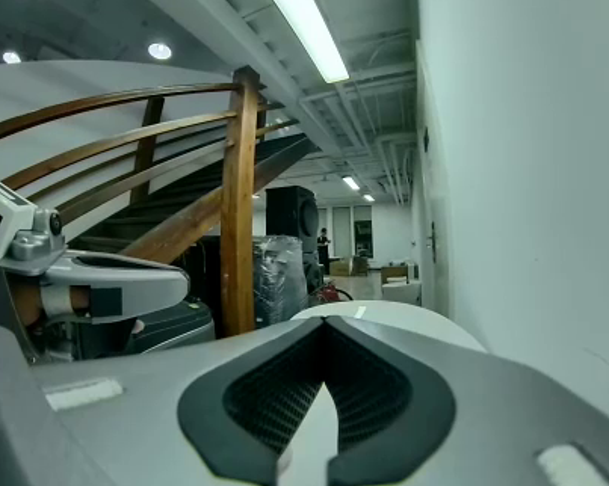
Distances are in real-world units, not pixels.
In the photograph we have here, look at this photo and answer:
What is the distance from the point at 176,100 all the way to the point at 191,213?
193.3cm

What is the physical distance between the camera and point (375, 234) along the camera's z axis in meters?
4.088

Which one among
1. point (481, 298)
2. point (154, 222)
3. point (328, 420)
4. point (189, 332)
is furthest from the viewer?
point (154, 222)

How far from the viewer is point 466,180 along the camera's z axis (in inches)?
23.96

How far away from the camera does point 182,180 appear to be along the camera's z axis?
2226mm

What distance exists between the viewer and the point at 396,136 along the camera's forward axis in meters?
2.189

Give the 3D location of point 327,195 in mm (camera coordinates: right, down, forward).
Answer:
(371, -787, 3734)

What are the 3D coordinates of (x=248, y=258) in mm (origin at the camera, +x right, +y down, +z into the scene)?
(-343, 100, 1413)

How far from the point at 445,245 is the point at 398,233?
2.933 meters

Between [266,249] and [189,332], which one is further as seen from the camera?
[266,249]

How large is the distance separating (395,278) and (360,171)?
215.3cm

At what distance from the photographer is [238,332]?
1339mm

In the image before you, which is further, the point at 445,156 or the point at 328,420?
the point at 445,156

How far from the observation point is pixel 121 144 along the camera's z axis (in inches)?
29.25

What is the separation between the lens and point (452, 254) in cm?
86.3

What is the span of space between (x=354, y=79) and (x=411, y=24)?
0.555 metres

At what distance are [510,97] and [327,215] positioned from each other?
374.6 centimetres

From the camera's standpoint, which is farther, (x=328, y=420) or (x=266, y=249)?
(x=266, y=249)

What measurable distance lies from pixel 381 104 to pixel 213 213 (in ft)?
5.949

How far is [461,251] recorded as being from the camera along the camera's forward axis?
0.736 m

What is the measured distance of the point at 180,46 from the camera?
177.9 cm

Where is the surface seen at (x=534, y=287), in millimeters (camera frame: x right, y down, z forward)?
(355, 83, 262)

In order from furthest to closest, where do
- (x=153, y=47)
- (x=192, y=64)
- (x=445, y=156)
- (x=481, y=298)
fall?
(x=192, y=64) > (x=153, y=47) > (x=445, y=156) > (x=481, y=298)
